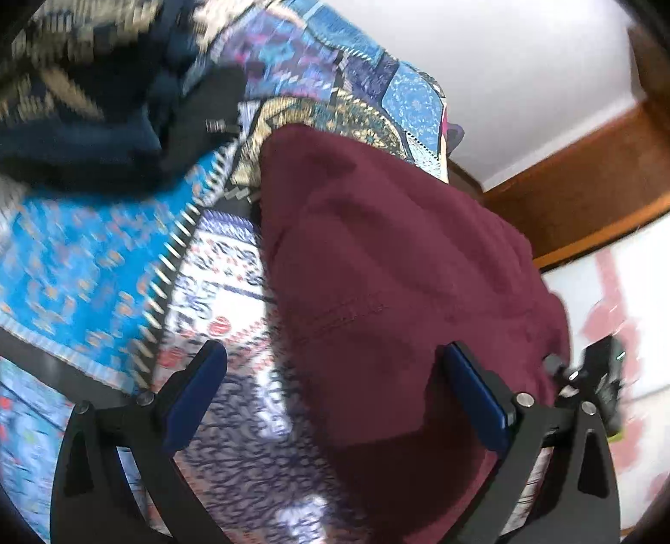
[request] Ranking pixel <181, 430> and pixel <477, 70> by distance from the camera, which comes out farther?
[reply] pixel <477, 70>
[request] Pixel <219, 222> and pixel <488, 408>: which is further from the camera?
[reply] pixel <219, 222>
[request] Measure the straight-line distance from pixel <160, 344> to the maroon garment at <389, 267>. Report lengths in centimetres. Just the number.
[reply] 13.9
